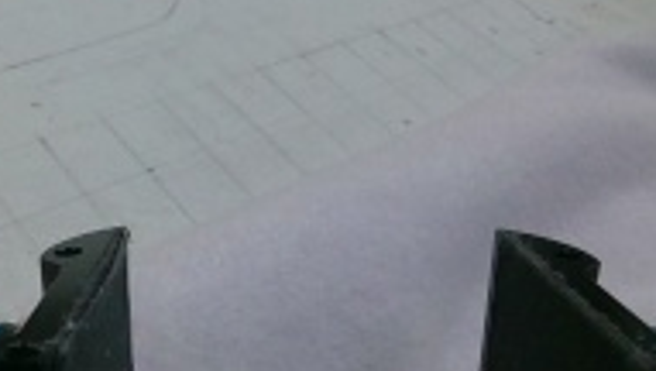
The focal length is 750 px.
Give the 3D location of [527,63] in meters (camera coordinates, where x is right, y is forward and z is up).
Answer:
(0.074, 0.296, 0.045)

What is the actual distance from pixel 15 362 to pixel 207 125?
15.6 centimetres

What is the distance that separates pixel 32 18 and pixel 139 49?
0.036 meters

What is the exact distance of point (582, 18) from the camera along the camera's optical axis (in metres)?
0.336

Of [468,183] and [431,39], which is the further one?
[431,39]

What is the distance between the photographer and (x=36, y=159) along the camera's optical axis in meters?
0.191

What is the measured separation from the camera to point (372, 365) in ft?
0.540

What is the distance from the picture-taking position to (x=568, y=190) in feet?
0.728

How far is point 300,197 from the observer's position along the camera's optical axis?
0.190m

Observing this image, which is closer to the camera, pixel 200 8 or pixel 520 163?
pixel 520 163

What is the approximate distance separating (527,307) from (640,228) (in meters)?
0.144

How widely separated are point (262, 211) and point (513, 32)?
0.167 meters

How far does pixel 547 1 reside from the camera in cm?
33.9

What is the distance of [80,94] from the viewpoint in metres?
0.214

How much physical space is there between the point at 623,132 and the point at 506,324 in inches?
6.29

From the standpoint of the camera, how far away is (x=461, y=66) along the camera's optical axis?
0.281m

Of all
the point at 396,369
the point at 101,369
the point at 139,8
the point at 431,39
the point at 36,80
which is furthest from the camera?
the point at 431,39

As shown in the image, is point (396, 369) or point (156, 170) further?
point (156, 170)

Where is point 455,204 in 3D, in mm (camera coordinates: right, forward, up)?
(32, 197, -5)

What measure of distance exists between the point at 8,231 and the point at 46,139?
0.035m

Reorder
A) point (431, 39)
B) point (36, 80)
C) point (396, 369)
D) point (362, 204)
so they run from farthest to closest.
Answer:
point (431, 39) → point (36, 80) → point (362, 204) → point (396, 369)

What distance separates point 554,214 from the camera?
8.49 inches

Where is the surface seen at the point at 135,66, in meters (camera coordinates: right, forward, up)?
(-0.060, 0.231, 0.037)
